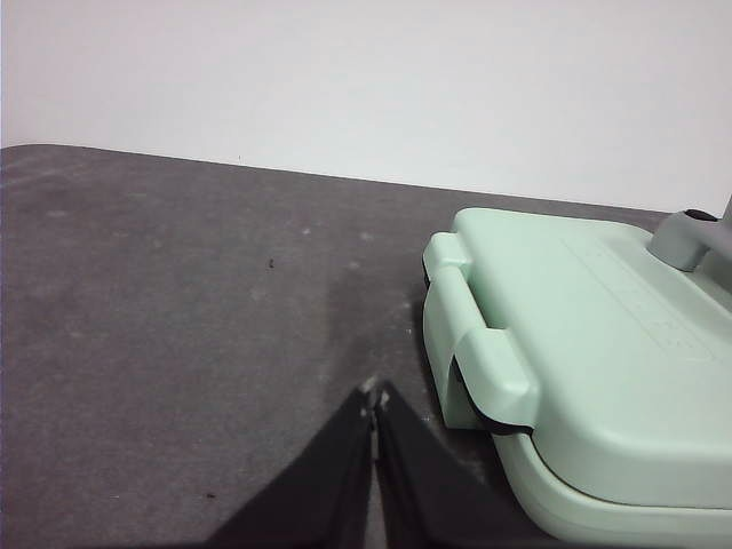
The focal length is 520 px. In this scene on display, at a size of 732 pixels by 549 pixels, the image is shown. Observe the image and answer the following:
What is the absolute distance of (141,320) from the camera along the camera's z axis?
36.3 cm

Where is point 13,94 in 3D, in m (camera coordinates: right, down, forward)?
(-0.448, -0.224, 0.643)

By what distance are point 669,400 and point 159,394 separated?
264 millimetres

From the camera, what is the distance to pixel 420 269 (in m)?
0.497

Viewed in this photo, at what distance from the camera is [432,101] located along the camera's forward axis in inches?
27.15

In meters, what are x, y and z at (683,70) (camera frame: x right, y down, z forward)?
(0.410, -0.272, 0.693)

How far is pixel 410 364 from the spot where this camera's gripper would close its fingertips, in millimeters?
243

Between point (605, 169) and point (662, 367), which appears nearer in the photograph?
point (662, 367)

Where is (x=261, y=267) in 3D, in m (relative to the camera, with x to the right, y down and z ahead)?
(-0.100, -0.007, 0.457)

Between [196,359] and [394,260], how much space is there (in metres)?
0.229

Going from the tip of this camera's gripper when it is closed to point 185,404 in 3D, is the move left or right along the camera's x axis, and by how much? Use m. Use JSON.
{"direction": "left", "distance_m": 0.109}

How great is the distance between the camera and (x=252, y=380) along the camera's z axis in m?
0.325

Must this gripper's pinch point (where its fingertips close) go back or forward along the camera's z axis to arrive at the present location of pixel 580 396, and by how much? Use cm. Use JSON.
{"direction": "forward", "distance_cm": 9.6}

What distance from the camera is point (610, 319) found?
0.278 metres

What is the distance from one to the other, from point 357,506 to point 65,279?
382mm

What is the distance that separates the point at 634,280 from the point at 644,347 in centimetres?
8.1

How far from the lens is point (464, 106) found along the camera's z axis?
69.7cm

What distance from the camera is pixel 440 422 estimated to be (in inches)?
12.40

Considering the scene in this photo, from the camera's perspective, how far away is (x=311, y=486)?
7.8 centimetres

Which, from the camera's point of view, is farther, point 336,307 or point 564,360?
point 336,307

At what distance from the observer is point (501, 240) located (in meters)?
0.357

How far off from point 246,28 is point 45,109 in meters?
0.275

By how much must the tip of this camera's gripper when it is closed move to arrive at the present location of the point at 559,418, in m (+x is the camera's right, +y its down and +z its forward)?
(0.076, 0.030, 0.093)

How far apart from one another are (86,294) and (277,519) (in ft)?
1.215

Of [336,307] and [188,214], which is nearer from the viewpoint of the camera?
[336,307]

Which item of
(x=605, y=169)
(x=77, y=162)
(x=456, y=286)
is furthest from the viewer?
(x=605, y=169)

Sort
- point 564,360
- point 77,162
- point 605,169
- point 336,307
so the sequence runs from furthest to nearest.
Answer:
point 605,169 → point 77,162 → point 336,307 → point 564,360
